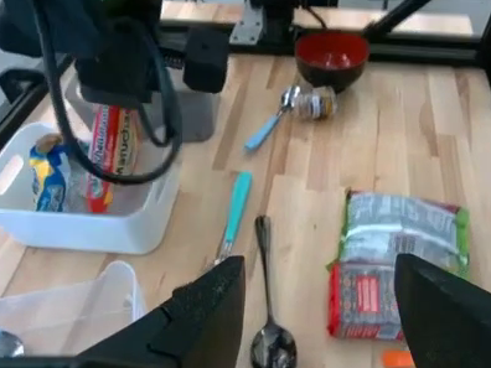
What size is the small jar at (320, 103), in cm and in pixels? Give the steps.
Real span ≈ 6.5 cm
Edges: (293, 103), (336, 103)
Span in the image = 336 − 293 = 43 px
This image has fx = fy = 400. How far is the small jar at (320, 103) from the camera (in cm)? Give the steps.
Depth = focal length × real span ÷ span in the image = 400 × 6.5 ÷ 43 = 60.5 cm
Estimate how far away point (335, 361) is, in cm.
39.2
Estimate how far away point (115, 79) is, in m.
0.302
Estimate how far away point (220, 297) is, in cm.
7.9
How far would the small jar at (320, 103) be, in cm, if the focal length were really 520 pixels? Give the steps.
Depth = focal length × real span ÷ span in the image = 520 × 6.5 ÷ 43 = 78.6 cm
